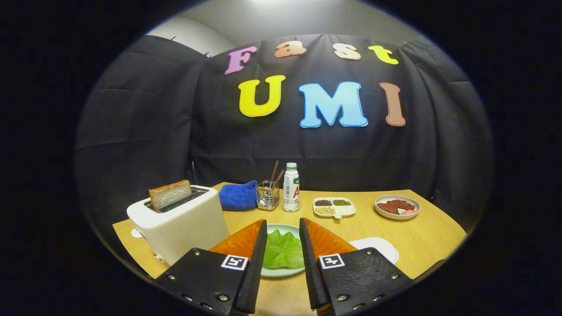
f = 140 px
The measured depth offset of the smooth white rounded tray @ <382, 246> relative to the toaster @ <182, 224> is 4.5 centimeters.
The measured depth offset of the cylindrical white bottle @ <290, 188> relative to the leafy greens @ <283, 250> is 22.6 centimeters.
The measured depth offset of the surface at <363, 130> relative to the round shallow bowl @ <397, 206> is 21.3 centimeters.
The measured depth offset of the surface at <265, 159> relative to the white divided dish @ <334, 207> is 27.9 centimeters.
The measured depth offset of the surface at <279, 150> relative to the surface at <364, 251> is 67.2 centimeters.
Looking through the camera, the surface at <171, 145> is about 74.3 centimeters away.
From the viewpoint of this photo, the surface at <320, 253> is 7.5 centimeters away.
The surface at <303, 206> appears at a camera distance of 53.4 centimeters.
